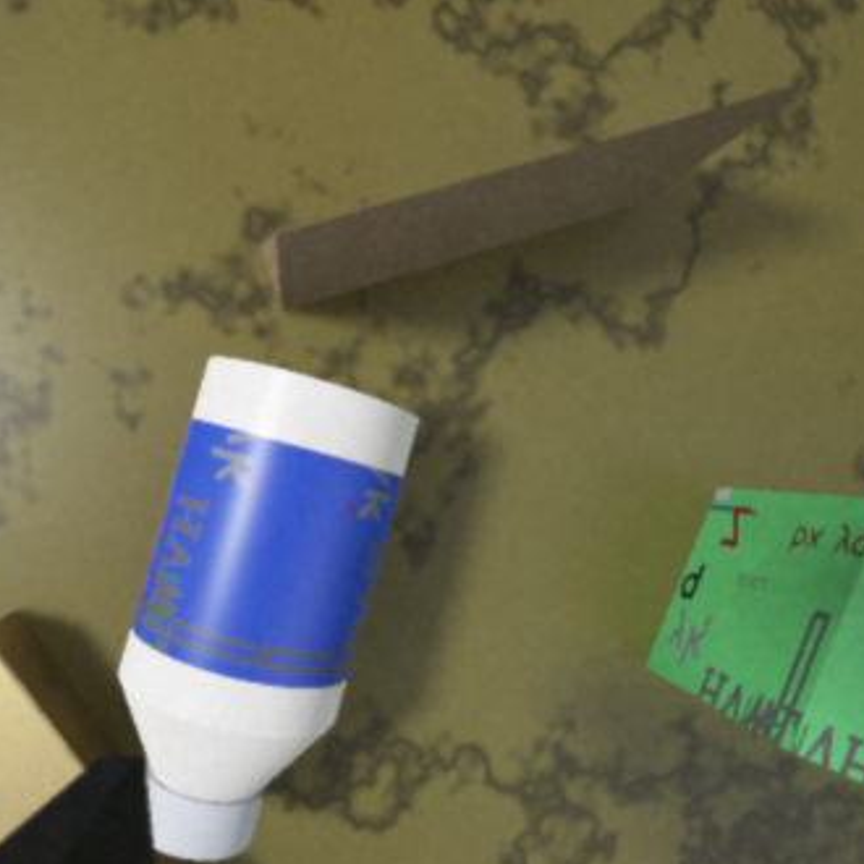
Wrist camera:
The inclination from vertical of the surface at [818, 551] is 0 degrees.
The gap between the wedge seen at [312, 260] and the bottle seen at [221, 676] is 2.2 centimetres.
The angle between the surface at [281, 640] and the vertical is 74 degrees.
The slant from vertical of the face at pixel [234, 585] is 78 degrees.
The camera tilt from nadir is 11 degrees.
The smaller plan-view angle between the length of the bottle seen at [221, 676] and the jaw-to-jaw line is 72 degrees.
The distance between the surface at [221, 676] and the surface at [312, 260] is 9.5 centimetres.
